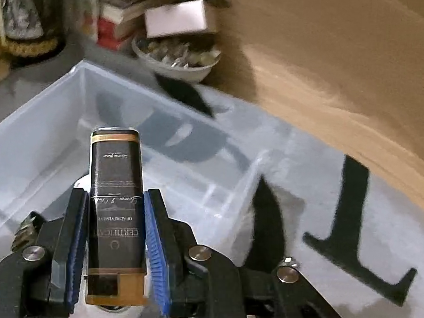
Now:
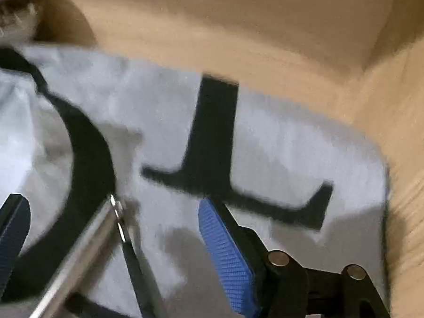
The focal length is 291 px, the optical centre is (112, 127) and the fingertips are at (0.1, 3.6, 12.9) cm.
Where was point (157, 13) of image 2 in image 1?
[317, 88]
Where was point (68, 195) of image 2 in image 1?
[249, 251]
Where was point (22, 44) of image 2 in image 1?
[198, 84]
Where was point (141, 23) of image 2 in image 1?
[301, 93]
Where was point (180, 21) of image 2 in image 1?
[334, 101]
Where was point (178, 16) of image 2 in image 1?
[334, 96]
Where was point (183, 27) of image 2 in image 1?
[334, 107]
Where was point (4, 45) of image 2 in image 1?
[184, 80]
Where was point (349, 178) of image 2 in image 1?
out of view
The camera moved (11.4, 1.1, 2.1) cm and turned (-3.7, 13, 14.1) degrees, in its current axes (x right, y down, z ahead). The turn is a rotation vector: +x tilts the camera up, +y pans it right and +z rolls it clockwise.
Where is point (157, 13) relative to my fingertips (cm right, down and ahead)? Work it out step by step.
In image 1: (317, 88)
Lens distortion: too large to triangulate
Depth ≈ 32.4 cm
Right of the camera ≈ 5.4 cm
Down from the camera ≈ -13.6 cm
From the fingertips = (right, down, depth) - fingertips = (5.4, -13.6, 32.4) - (0.1, 3.6, 12.9) = (5.3, -17.2, 19.5) cm
Between the fingers? no
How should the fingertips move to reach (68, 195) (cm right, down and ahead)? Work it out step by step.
In image 1: (249, 251)
Lens distortion: too large to triangulate
Depth ≈ 20.8 cm
Right of the camera = (x - centre x) · depth / focal length = (68 - 112) · 20.8 / 291 = -3.1 cm
Down from the camera = (y - centre y) · depth / focal length = (195 - 127) · 20.8 / 291 = 4.9 cm
From the fingertips = (right, down, depth) - fingertips = (-3.1, 4.9, 20.8) - (0.1, 3.6, 12.9) = (-3.2, 1.3, 7.9) cm
Between the fingers? no
